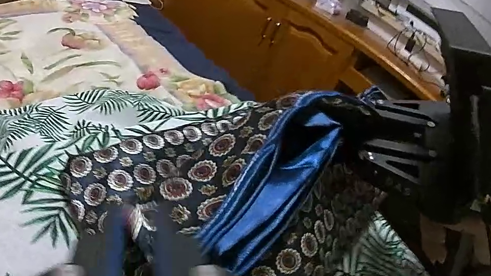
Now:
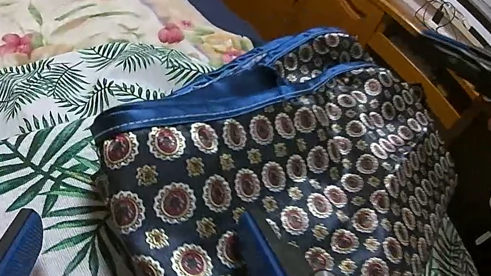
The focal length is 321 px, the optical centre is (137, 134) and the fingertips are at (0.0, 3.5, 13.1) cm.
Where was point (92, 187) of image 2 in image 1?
[58, 186]
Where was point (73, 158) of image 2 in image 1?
[45, 168]
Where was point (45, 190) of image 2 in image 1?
[25, 187]
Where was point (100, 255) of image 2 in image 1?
[59, 229]
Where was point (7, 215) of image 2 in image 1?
out of view
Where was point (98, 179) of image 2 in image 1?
[62, 181]
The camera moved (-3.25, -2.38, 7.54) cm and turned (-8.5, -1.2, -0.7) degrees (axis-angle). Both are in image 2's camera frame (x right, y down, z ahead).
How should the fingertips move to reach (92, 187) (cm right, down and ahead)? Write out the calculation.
Same point in image 1: (58, 186)
Lens distortion: small
Corrected for the turn = (58, 186) rotated by (8.5, 1.2, 0.7) degrees = (66, 137)
Disparity in y = 137 - 187 = -50 px
Pixels from centre = 137 - 134 = 3 px
Depth = (focal length * move down - pixels from centre * move ahead) / disparity = (321 * (-2.38) - 3 * 7.54) / (-50) = (-763.98 - 22.62) / (-50) = -786.6 / (-50) = 15.7 cm
Right of the camera = (x - centre x) * depth / focal length = (92 - 137) * 15.7 / 321 = -2.2 cm
Down from the camera = (y - centre y) * depth / focal length = (187 - 134) * 15.7 / 321 = 2.6 cm
From the fingertips = (right, down, depth) - fingertips = (-2.2, 2.6, 15.7) - (0.0, 3.5, 13.1) = (-2.2, -0.9, 2.6) cm
Would the fingertips close on that exact spot? no
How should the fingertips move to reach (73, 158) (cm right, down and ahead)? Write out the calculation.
Same point in image 1: (45, 168)
Lens distortion: small
Corrected for the turn = (45, 168) rotated by (8.5, 1.2, 0.7) degrees = (53, 119)
Disparity in y = 119 - 158 = -39 px
Pixels from centre = 119 - 134 = -15 px
Depth = (focal length * move down - pixels from centre * move ahead) / disparity = (321 * (-2.38) - (-15) * 7.54) / (-39) = (-763.98 - (-113.1)) / (-39) = -650.88 / (-39) = 16.7 cm
Right of the camera = (x - centre x) * depth / focal length = (73 - 137) * 16.7 / 321 = -3.3 cm
Down from the camera = (y - centre y) * depth / focal length = (158 - 134) * 16.7 / 321 = 1.2 cm
From the fingertips = (right, down, depth) - fingertips = (-3.3, 1.2, 16.7) - (0.0, 3.5, 13.1) = (-3.3, -2.3, 3.6) cm
Would the fingertips close on that exact spot? no
